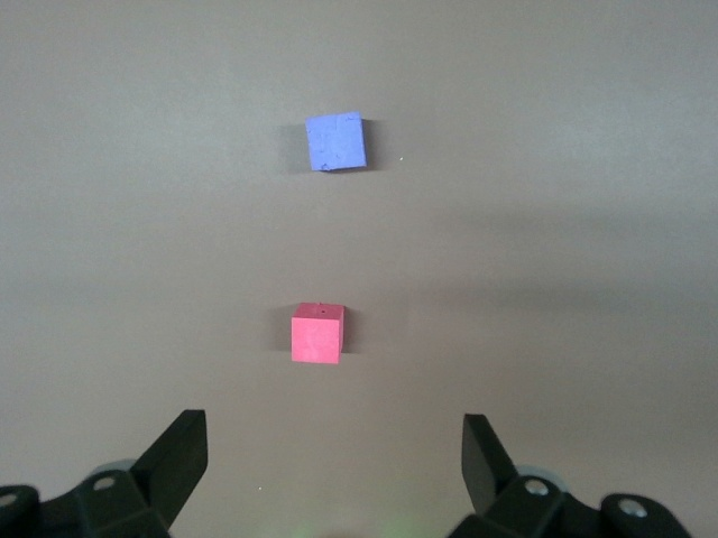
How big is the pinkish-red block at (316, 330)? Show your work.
Real size ~ 7.7 cm
Endpoints: (315, 362), (318, 304)
Size in the image = sqrt((318 - 315)**2 + (362 - 304)**2) = 58 px
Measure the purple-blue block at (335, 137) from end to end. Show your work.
Real size ~ 6.0 cm
Endpoints: (332, 114), (339, 168)
Size in the image = sqrt((339 - 332)**2 + (168 - 114)**2) = 54 px
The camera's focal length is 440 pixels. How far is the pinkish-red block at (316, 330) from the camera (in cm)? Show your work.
Depth = focal length * real size / size in the image = 440 * 7.7 / 58 = 58.4 cm
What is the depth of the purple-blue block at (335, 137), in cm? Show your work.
Depth = focal length * real size / size in the image = 440 * 6.0 / 54 = 48.9 cm
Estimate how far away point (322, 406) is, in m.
0.629
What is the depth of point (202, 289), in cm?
59.6
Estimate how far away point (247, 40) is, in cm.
52.0
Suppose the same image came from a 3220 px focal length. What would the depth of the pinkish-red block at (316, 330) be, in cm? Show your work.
Depth = focal length * real size / size in the image = 3220 * 7.7 / 58 = 427.5 cm
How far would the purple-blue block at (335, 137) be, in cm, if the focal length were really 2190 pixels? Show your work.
Depth = focal length * real size / size in the image = 2190 * 6.0 / 54 = 243.3 cm
